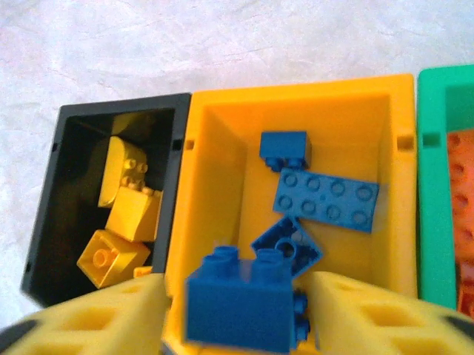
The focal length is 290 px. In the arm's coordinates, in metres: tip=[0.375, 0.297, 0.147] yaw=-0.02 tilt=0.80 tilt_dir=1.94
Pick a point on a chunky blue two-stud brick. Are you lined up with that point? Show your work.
Chunky blue two-stud brick: at (241, 311)
Where the gripper would land if it went straight down: (238, 288)
Offset right in the picture ≈ 0.003 m
Offset up in the picture ≈ -0.007 m
Picture right, in the arm's axes = (cos(yaw), sin(yaw)) = (cos(-0.02), sin(-0.02)) = (1.000, -0.020)
Picture up, in the arm's axes = (-sin(yaw), cos(yaw)) = (0.020, 1.000)
Move = offset right × picture right + offset up × picture up = 0.003 × (1.000, -0.020) + (-0.007) × (0.020, 1.000) = (0.003, -0.007) m
Target = tip + move = (0.375, 0.297) + (0.003, -0.007) = (0.378, 0.290) m
Distance to move = √(0.003² + (-0.007)²) = 0.008 m
Lined up (within 0.02 m)? 0.008 < 0.02, so yes
